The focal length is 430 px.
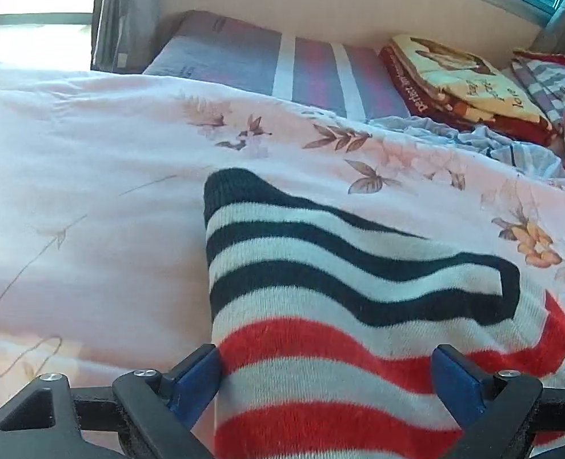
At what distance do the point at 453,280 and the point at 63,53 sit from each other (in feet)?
8.71

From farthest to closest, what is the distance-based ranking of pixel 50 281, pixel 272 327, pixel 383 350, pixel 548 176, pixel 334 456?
pixel 548 176 → pixel 50 281 → pixel 383 350 → pixel 272 327 → pixel 334 456

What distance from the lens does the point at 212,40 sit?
133.8cm

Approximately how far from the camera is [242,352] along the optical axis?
151 mm

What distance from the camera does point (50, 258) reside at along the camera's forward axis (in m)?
0.22

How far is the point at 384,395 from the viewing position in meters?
0.15

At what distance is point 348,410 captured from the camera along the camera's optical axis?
5.33 inches

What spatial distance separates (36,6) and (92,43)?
5.262ft

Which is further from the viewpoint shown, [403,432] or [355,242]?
[355,242]

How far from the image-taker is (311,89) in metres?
1.18

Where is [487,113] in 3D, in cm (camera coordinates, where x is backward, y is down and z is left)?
(-114.3, -35.5, -60.0)

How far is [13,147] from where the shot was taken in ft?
0.92

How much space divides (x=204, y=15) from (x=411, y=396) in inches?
65.54

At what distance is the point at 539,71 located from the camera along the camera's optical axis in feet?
4.44

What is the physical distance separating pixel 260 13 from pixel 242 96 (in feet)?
4.54

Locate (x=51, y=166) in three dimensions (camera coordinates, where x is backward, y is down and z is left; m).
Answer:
(-0.275, -0.047, 0.168)

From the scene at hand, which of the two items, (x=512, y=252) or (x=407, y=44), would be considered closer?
(x=512, y=252)

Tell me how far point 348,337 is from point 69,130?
0.905 ft

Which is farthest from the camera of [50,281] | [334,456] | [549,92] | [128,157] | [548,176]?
[549,92]

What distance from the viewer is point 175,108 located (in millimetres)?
361

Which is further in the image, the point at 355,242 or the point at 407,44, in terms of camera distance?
the point at 407,44

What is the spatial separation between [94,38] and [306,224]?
171.5 cm

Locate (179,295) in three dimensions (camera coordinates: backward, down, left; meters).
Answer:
(-0.225, 0.035, 0.056)
